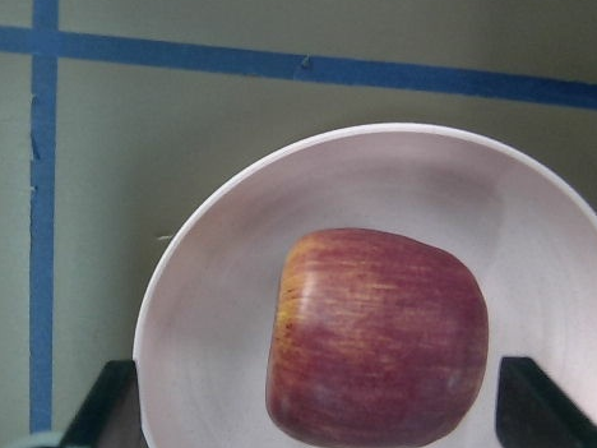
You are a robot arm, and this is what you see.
Input: Is the bowl at (448, 188) beyond a 4.7cm straight-line reach from the fingertips of the gripper?
Output: Yes.
Input: Are the jaws located left of the apple in this frame?
Output: Yes.
Input: Down or up in the picture: which way must the bowl at (448, 188) go to end up at the apple?
Output: Down.
